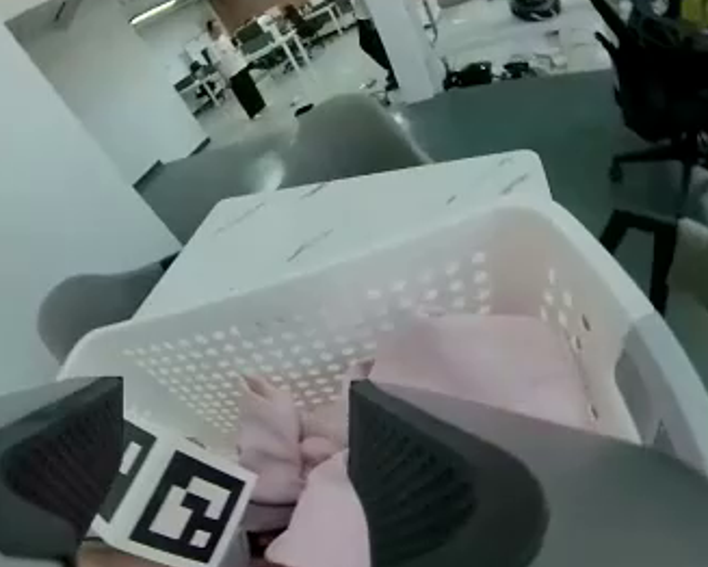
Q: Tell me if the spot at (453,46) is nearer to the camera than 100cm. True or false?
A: false
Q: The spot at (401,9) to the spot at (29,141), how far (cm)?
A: 235cm
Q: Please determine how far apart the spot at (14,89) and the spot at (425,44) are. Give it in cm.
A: 260cm
